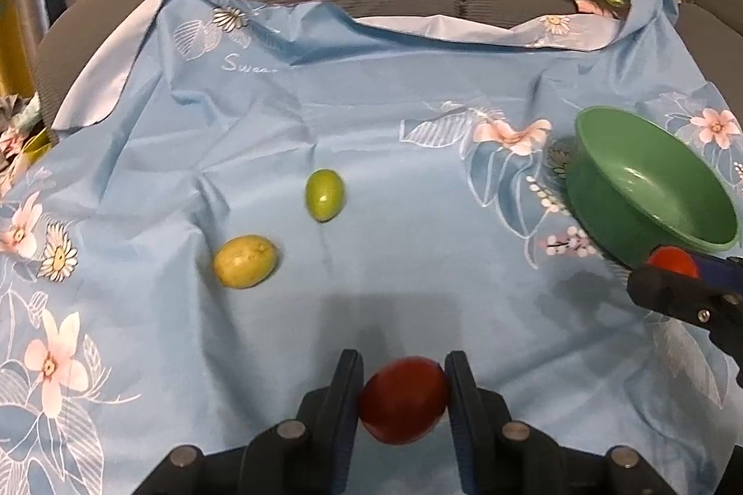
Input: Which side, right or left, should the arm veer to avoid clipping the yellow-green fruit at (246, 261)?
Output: right
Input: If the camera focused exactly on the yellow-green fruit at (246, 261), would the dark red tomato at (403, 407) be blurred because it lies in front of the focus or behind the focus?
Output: in front of the focus
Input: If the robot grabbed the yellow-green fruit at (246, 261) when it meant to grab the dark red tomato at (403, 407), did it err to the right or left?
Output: left
